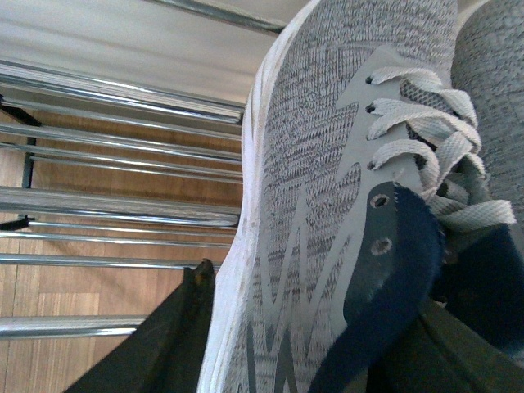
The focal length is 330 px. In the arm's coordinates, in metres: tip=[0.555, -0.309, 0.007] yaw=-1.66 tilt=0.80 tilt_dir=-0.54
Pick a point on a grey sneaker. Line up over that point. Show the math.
Grey sneaker: pixel (357, 146)
Spot straight below the gripper: (290, 269)
Error right in the picture ≈ 0.012 m
Error up in the picture ≈ 0.036 m
Picture right, in the arm's axes = (cos(yaw), sin(yaw)) = (cos(-1.66), sin(-1.66)) = (-0.089, -0.996)
Picture up, in the arm's axes = (-sin(yaw), cos(yaw)) = (0.996, -0.089)
Move = error right × picture right + error up × picture up = 0.012 × (-0.089, -0.996) + 0.036 × (0.996, -0.089) = (0.035, -0.015) m
New position = tip + move = (0.555, -0.309) + (0.035, -0.015) = (0.590, -0.324) m
Length of the move = √(0.035² + (-0.015)²) = 0.038 m
Lined up to begin with (within 0.02 m)? 0.038 ≥ 0.02, so no
